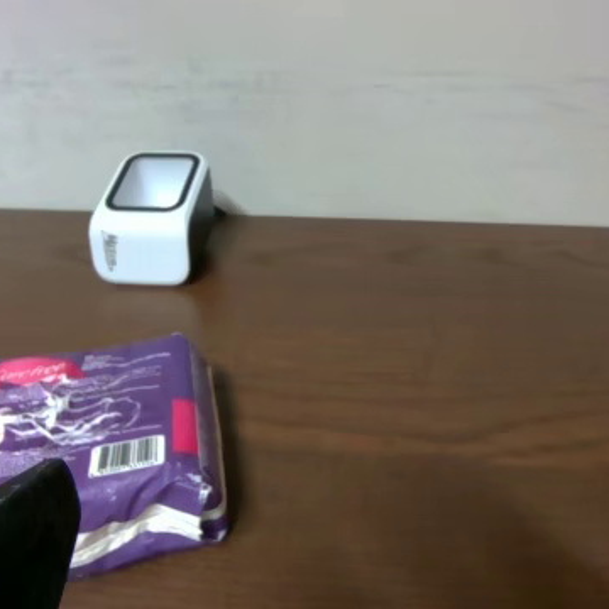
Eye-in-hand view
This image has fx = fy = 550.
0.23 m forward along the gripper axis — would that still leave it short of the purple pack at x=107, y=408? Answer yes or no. No
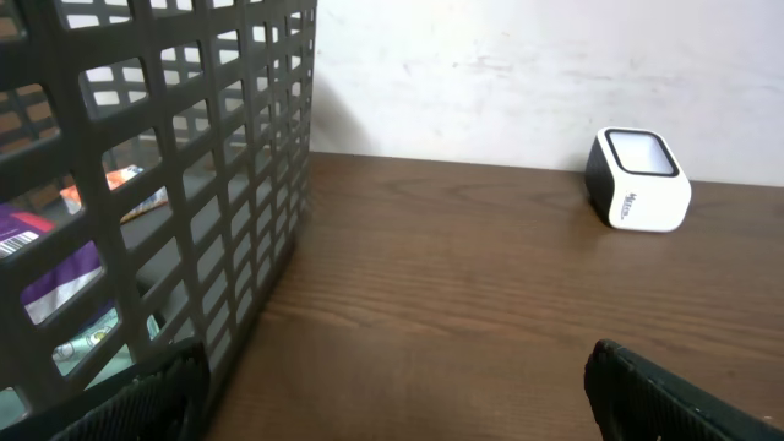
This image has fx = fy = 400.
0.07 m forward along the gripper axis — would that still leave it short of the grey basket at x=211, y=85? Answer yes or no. Yes
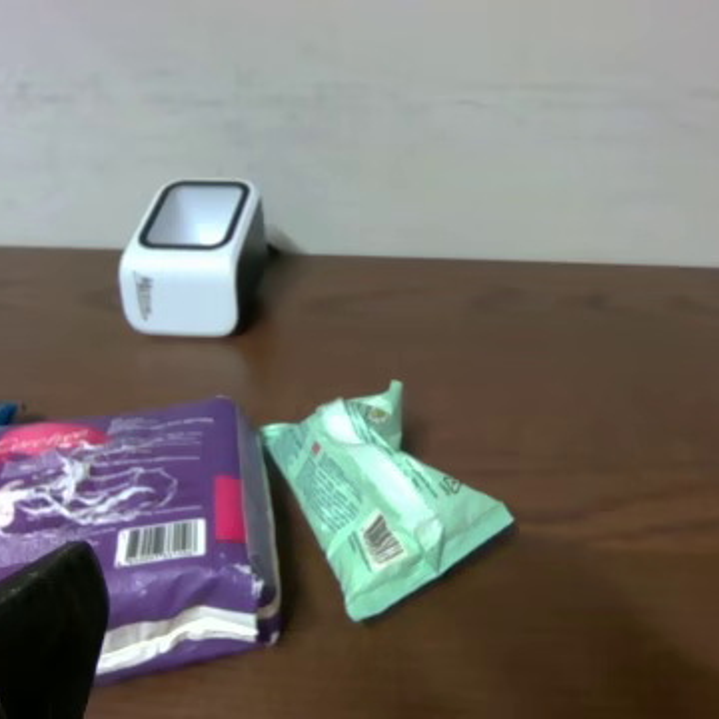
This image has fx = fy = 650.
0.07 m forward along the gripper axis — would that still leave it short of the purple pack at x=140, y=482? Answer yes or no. Yes
